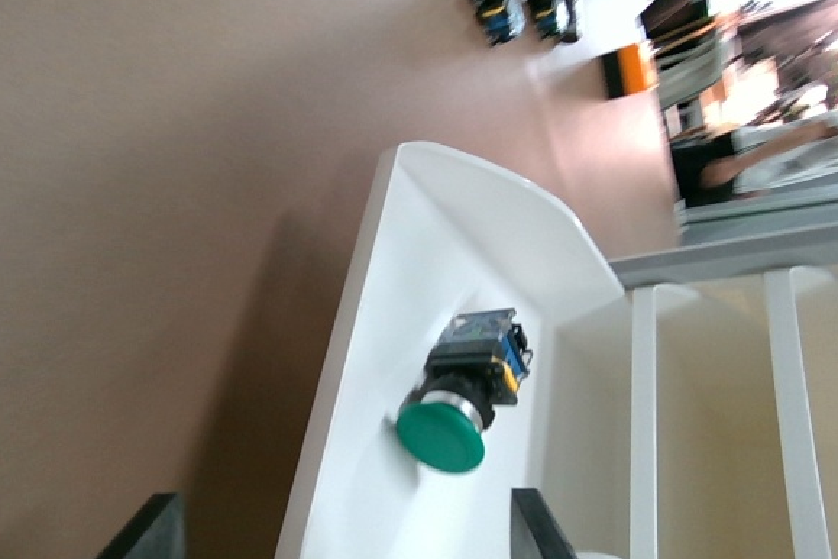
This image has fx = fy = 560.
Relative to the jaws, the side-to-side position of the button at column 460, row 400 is 43 mm right.
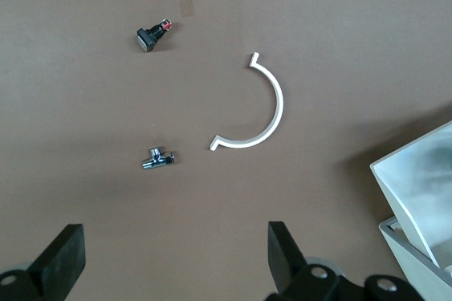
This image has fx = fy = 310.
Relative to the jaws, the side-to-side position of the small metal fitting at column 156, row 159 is 66 mm left.
